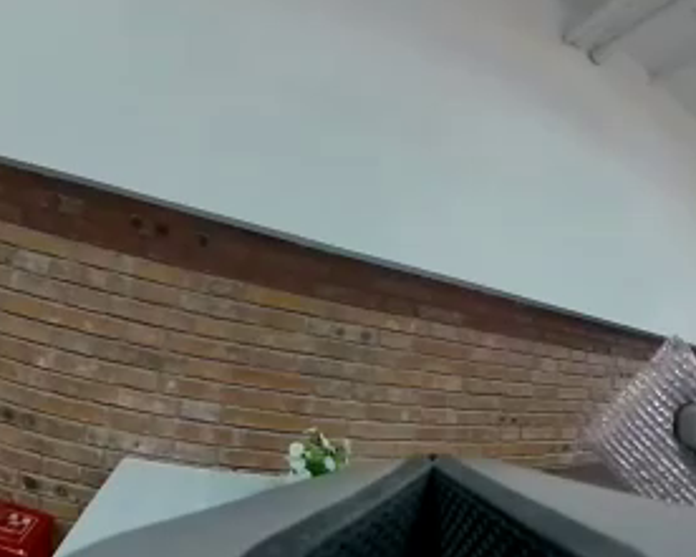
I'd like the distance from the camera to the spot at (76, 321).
~942 millimetres

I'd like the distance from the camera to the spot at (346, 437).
~1122 millimetres

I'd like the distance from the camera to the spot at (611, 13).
~1256 millimetres

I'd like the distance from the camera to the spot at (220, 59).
~973 millimetres

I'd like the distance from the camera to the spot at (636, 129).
~1579 millimetres

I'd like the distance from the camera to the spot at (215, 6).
~978 millimetres

